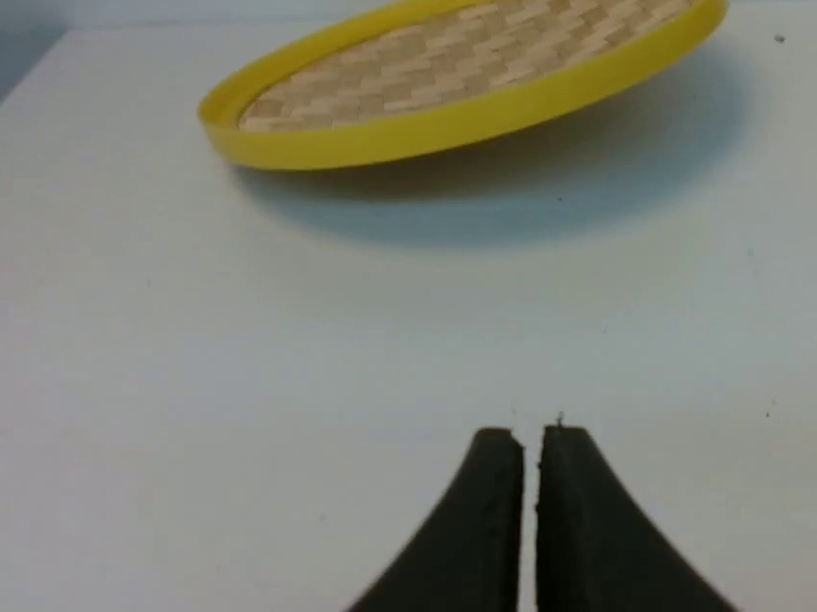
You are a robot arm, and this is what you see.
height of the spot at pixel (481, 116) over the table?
approx. 7.6 centimeters
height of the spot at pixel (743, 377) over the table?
approx. 0.0 centimeters
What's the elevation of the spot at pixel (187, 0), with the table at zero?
approx. 1.6 centimeters
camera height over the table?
approx. 23.4 centimeters
